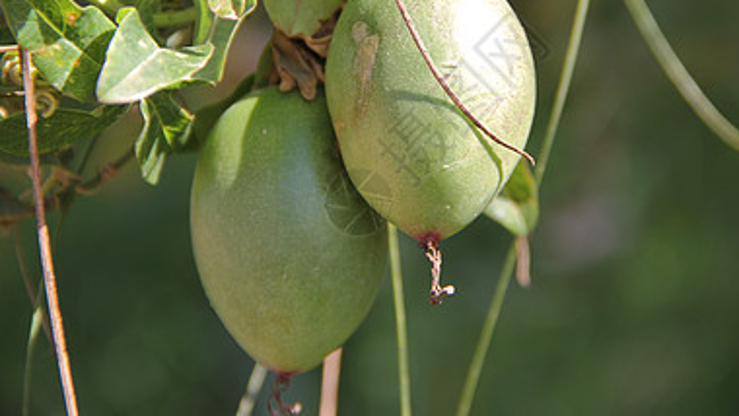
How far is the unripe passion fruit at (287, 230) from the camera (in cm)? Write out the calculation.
Edges: (287, 92), (289, 374)
Physical size ~ 5.5 cm
Size in pixels = sqrt((289 - 287)**2 + (374 - 92)**2) = 282 px
Focal length ~ 2840 px
Depth = focal length * physical size / size in pixels = 2840 * 5.5 / 282 = 55.4 cm
